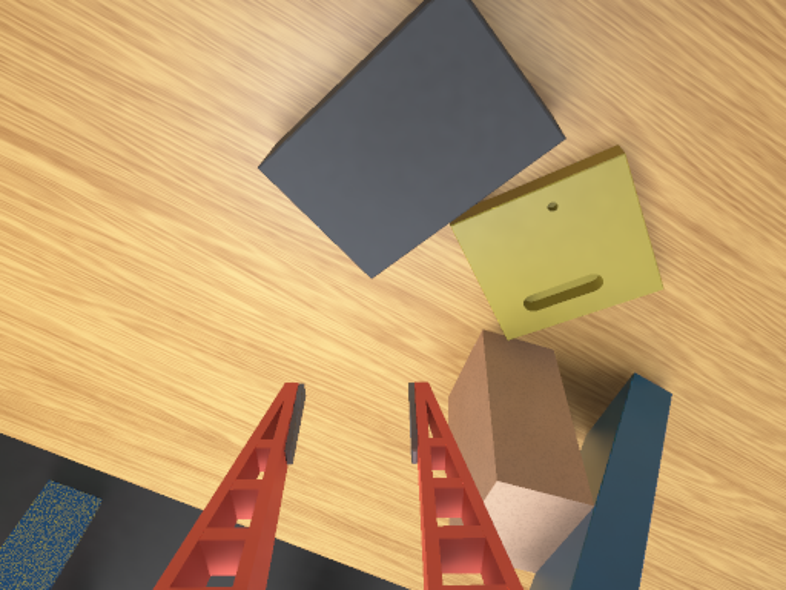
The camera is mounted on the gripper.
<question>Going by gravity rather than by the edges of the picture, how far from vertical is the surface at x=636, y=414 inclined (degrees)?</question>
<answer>0</answer>
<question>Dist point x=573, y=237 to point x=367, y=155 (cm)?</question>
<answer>10.4</answer>
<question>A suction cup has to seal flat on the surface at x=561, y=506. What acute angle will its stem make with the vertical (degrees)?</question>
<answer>2</answer>
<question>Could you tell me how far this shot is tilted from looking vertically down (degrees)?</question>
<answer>35</answer>
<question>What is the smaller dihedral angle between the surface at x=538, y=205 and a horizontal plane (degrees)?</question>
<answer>0</answer>
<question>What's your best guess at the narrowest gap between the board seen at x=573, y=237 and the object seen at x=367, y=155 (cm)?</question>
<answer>0.9</answer>
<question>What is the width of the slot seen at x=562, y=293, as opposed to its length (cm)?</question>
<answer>1.0</answer>
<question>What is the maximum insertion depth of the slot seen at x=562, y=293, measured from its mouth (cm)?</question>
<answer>0.9</answer>
